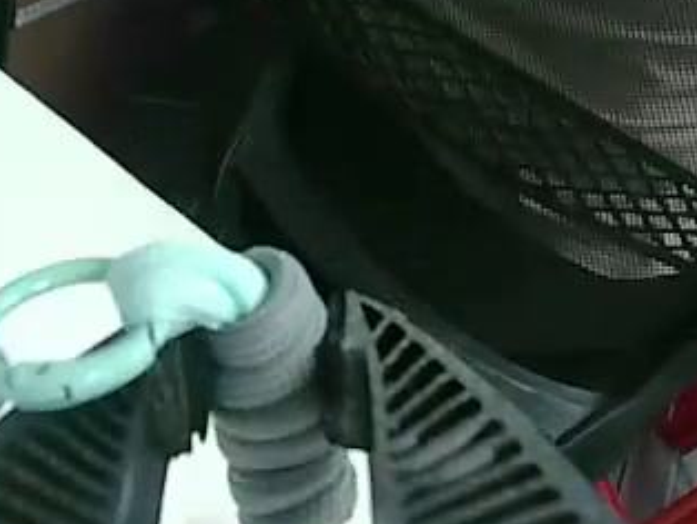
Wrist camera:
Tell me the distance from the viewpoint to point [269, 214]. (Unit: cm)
Point [269, 214] sits about 82.4 cm away.
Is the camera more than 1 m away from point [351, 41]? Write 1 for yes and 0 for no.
0
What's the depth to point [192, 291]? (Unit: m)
Maybe 0.122 m.
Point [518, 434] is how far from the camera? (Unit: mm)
That's 104 mm.
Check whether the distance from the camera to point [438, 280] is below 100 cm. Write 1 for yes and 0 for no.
1
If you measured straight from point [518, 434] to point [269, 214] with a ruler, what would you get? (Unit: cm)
That's roughly 72.7 cm.
